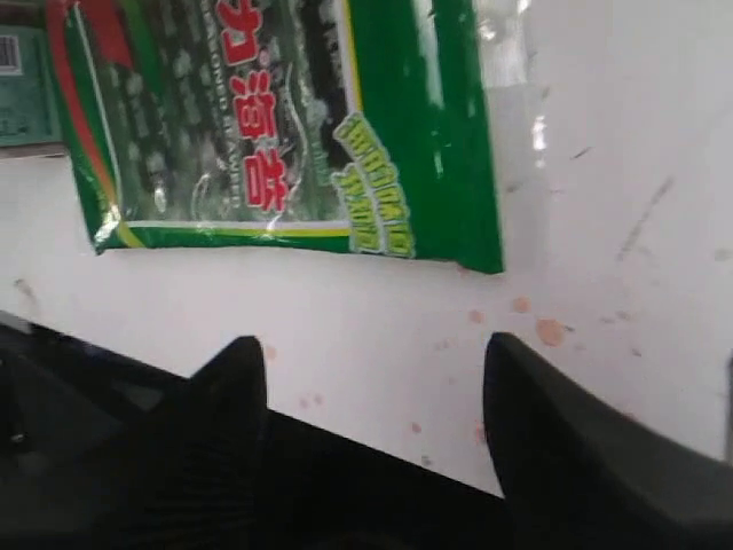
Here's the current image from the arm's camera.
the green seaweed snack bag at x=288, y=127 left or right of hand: left
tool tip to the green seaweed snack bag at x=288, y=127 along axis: 13.0 cm
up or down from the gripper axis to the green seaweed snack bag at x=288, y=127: up
